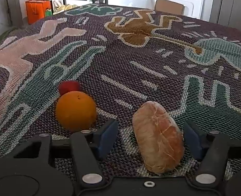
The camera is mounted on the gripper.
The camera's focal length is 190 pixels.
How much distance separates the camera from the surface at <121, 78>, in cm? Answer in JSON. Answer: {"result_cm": 23}
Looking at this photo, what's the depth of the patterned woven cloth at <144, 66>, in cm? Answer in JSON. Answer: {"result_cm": 24}
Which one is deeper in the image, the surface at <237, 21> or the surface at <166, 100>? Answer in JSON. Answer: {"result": "surface at <237, 21>"}
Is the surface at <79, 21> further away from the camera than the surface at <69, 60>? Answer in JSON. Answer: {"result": true}
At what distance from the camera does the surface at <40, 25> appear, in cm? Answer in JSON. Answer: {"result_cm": 37}
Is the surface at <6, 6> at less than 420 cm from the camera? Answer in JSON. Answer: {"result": true}
